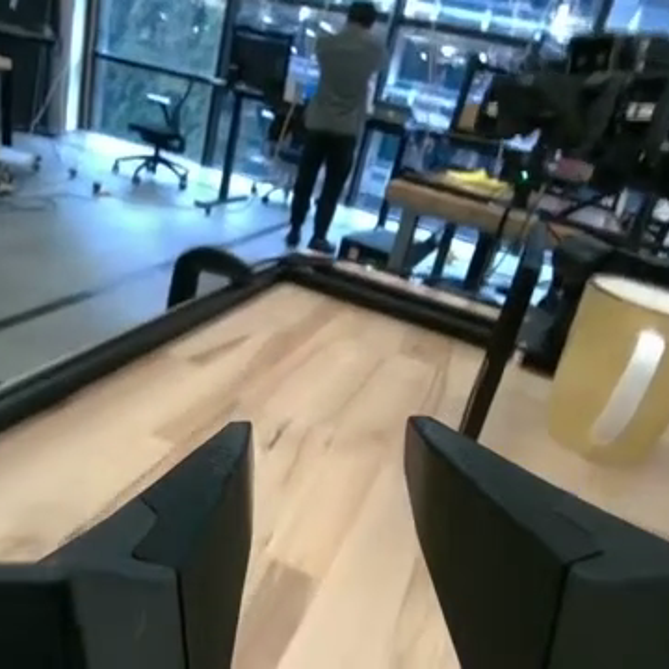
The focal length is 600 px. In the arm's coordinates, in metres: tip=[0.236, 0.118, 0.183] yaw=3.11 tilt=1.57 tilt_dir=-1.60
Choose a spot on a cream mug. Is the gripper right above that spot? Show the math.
Cream mug: pixel (629, 363)
Going straight down, the gripper lands: below the picture
Offset right in the picture ≈ 0.240 m
Offset up in the picture ≈ 0.270 m
Picture right, in the arm's axes = (cos(yaw), sin(yaw)) = (cos(3.11), sin(3.11)) = (-1.000, 0.032)
Picture up, in the arm's axes = (-sin(yaw), cos(yaw)) = (-0.032, -1.000)
Move = offset right × picture right + offset up × picture up = 0.240 × (-1.000, 0.032) + 0.270 × (-0.032, -1.000) = (-0.249, -0.262) m
New position = tip + move = (0.236, 0.118) + (-0.249, -0.262) = (-0.013, -0.144) m
Distance to move = √((-0.249)² + (-0.262)²) = 0.361 m
Lined up (within 0.02 m)? 0.361 ≥ 0.02, so no
